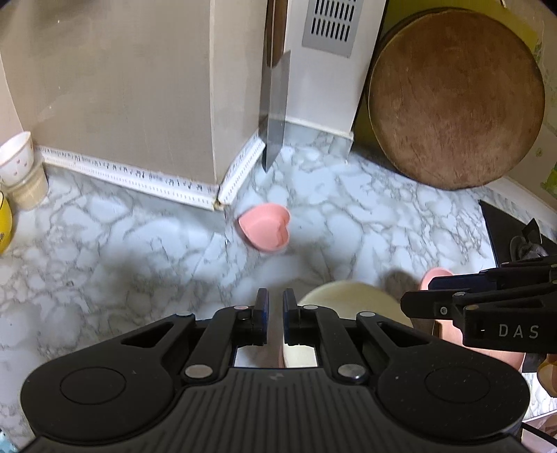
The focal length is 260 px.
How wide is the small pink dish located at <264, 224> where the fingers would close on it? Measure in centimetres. 6.8
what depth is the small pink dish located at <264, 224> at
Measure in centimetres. 36.3
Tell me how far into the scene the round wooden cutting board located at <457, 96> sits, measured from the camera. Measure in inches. 12.4
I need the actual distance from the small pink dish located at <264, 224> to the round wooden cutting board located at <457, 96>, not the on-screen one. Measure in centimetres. 39.0
